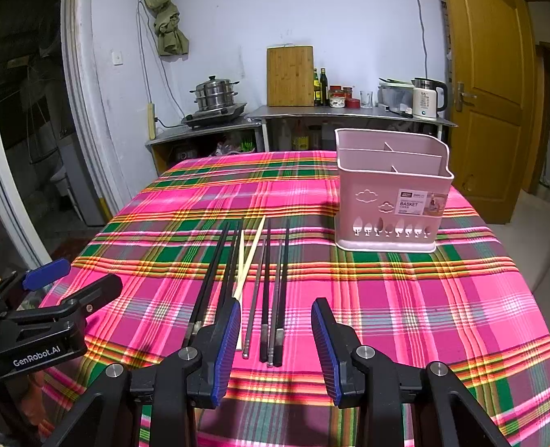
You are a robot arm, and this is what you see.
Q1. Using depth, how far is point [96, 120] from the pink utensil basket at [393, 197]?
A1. 1.419 metres

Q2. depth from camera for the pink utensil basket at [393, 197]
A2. 0.271 metres

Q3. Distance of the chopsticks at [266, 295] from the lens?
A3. 0.268 metres

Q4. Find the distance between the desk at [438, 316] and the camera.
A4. 0.213 metres

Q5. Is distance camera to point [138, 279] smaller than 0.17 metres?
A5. no

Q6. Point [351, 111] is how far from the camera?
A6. 1.294 metres

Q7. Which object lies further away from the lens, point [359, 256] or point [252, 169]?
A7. point [252, 169]

